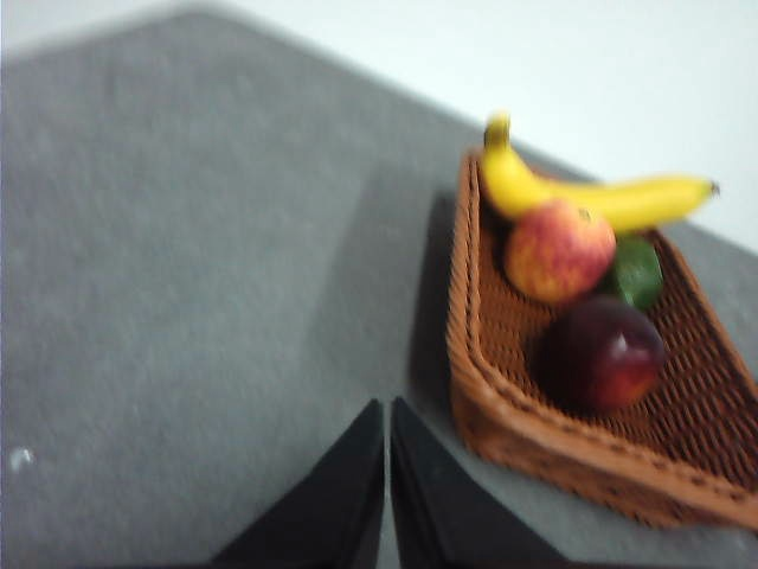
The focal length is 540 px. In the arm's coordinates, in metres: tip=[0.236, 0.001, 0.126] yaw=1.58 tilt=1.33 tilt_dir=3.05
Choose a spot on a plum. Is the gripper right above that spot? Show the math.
Plum: at (602, 351)
Spot straight below the gripper: below the picture
Gap right in the picture ≈ 0.134 m
Gap up in the picture ≈ 0.121 m
Picture right, in the arm's axes = (cos(yaw), sin(yaw)) = (cos(1.58), sin(1.58)) = (-0.009, 1.000)
Picture up, in the arm's axes = (-sin(yaw), cos(yaw)) = (-1.000, -0.009)
Move = gap right × picture right + gap up × picture up = 0.134 × (-0.009, 1.000) + 0.121 × (-1.000, -0.009) = (-0.122, 0.133) m
New position = tip + move = (0.236, 0.001) + (-0.122, 0.133) = (0.114, 0.134) m
Distance to move = √((-0.122)² + 0.133²) = 0.180 m
Lined up (within 0.02 m)? 0.180 ≥ 0.02, so no
